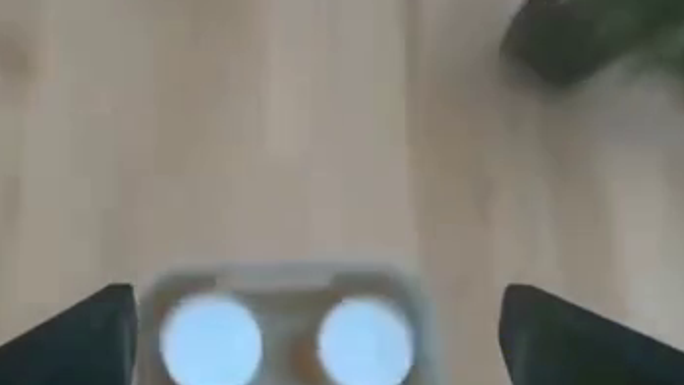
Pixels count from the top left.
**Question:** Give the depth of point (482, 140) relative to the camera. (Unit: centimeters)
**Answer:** Depth: 41.6 centimeters.

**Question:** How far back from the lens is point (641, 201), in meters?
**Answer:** 0.439 meters from the camera.

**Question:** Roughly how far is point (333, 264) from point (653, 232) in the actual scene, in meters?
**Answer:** Roughly 0.215 meters.

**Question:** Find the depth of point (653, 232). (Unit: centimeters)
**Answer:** Around 43.5 centimeters.

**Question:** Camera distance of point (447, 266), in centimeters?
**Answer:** Roughly 38.1 centimeters from the viewpoint.

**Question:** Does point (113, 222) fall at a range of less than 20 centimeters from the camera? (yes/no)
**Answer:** No

